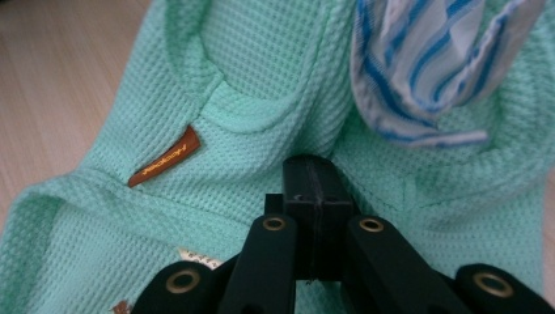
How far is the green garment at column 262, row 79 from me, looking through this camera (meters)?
0.123 meters.
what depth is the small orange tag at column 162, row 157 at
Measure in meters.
0.127 meters.
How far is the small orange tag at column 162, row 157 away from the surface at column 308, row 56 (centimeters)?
7.6 centimeters.
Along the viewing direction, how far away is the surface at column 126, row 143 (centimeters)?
13.3 centimeters.
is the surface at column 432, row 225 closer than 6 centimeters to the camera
No.
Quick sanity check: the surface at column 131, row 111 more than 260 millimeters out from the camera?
No.
